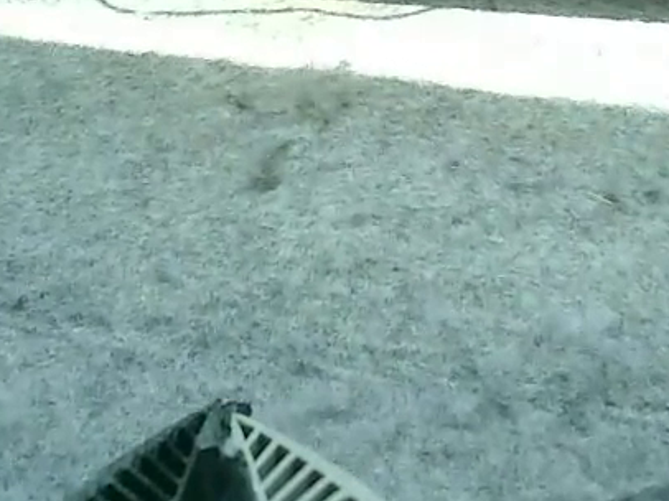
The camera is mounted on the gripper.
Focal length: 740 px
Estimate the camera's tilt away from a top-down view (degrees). about 41°
